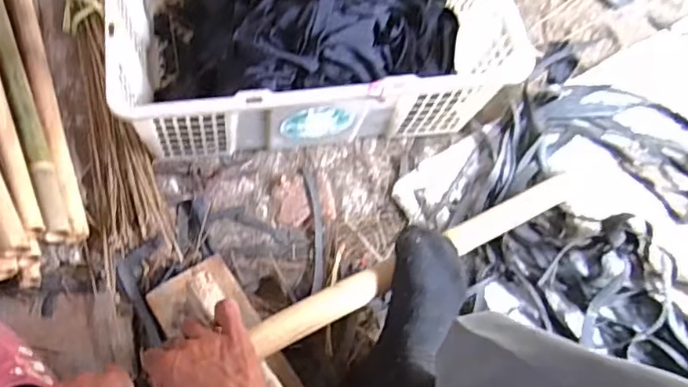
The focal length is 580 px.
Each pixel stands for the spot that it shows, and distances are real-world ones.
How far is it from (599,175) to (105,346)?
649 millimetres

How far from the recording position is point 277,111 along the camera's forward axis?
0.666 m

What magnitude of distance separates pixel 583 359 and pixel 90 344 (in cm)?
51.0

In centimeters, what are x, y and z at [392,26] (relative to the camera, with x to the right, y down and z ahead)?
(5.4, -21.0, 74.2)

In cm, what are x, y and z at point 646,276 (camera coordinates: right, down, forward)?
(34.5, 9.5, 75.6)

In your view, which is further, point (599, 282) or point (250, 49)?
point (599, 282)

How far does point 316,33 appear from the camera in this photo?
0.661m

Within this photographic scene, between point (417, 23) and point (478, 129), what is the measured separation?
0.165m

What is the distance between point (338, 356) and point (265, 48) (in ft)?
1.193

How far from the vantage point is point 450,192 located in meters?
0.774

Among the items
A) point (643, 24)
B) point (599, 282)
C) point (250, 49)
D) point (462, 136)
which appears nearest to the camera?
point (250, 49)

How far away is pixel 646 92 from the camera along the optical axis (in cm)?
87.4

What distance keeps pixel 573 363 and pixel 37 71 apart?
0.703m

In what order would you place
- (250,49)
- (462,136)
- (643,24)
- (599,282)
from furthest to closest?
(643,24), (462,136), (599,282), (250,49)

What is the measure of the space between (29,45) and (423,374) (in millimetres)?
650

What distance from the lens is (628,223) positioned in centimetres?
76.3

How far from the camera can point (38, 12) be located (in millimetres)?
803

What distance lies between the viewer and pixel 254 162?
0.761 metres

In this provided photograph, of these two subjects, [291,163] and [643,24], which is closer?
[291,163]

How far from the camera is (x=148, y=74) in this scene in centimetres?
77.7

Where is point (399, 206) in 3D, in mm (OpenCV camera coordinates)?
(64, 16, 768)

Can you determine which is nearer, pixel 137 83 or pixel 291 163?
pixel 137 83

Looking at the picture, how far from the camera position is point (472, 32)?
0.772m
